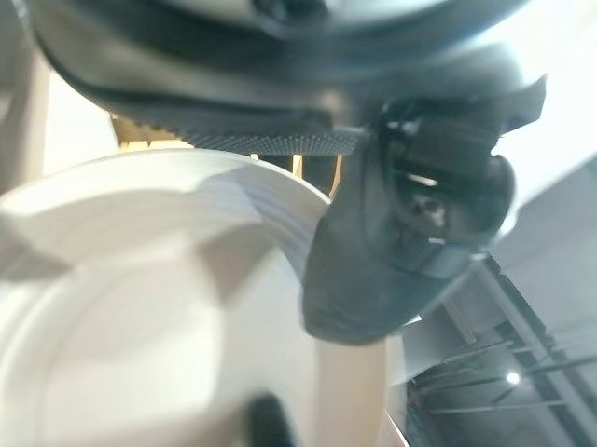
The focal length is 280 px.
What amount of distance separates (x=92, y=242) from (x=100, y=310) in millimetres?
20

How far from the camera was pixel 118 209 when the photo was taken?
7.1cm

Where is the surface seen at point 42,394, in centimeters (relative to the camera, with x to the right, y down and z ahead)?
(-7.0, 4.1, 7.2)

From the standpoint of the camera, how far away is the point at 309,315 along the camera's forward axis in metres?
0.075

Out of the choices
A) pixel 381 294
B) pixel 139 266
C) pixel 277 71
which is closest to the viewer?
pixel 277 71

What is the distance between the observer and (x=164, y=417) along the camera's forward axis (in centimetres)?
8.1

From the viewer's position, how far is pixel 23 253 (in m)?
0.067

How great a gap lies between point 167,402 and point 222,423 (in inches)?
0.66

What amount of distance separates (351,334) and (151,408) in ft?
0.198

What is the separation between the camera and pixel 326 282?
0.067 metres

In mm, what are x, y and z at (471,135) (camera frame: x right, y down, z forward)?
(25, -15, 44)

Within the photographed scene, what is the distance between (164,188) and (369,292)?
56 mm

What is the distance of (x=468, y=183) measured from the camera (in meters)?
0.046

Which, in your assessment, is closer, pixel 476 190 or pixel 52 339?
pixel 476 190

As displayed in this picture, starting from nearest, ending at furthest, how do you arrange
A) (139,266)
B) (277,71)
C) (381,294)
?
(277,71) → (381,294) → (139,266)

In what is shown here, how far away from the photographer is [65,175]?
0.206 ft

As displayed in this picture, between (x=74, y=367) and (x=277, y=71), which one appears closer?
(x=277, y=71)

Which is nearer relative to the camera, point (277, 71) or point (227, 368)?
point (277, 71)

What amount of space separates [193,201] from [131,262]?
0.091ft

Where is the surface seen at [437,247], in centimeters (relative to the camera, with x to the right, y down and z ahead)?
(2.2, 0.2, 5.1)

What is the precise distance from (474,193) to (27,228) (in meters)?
0.094

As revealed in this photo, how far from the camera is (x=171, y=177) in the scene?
6.9 cm

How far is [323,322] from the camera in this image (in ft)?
0.238
